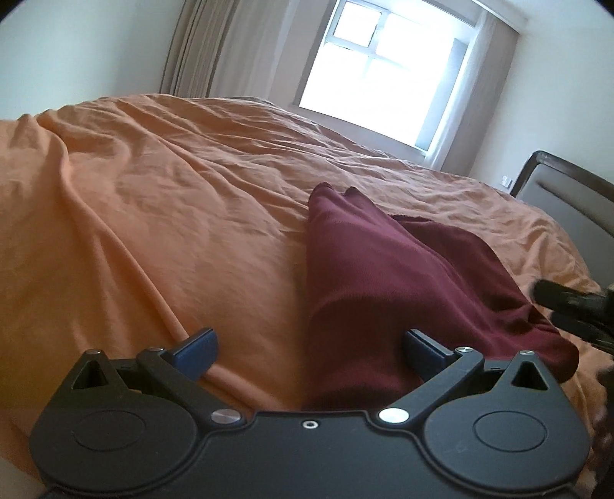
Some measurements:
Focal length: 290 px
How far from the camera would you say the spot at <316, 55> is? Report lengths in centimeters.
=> Approximately 220.9 cm.
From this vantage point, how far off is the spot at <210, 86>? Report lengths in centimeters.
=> Approximately 227.1 cm.
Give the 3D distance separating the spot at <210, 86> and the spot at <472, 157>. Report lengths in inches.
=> Approximately 107.2 in.
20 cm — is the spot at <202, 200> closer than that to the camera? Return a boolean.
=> False
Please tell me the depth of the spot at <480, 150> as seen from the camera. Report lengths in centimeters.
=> Approximately 241.5 cm.
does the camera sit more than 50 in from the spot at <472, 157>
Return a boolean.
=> True
